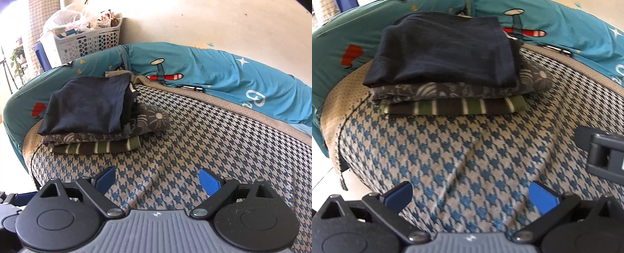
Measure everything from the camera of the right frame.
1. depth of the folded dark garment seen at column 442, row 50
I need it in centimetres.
26.1
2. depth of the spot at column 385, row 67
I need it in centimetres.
23.4
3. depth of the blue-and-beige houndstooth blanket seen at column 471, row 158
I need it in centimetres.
23.9
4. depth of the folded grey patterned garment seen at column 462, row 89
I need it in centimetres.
25.4
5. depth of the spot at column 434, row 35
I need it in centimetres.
27.4
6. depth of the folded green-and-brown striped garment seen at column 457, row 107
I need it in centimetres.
28.0
